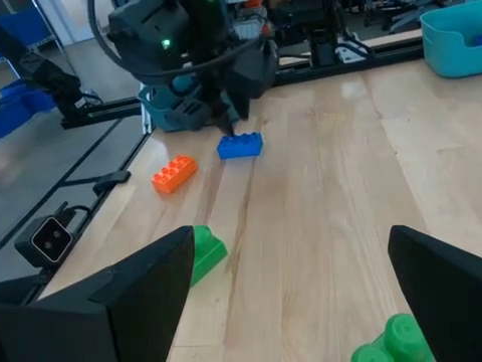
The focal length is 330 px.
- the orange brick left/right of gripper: Left
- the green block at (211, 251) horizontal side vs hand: Left
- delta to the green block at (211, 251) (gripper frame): 2.3 inches left, 4.7 inches down and 7.0 inches forward
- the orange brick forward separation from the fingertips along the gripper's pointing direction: 12.9 inches
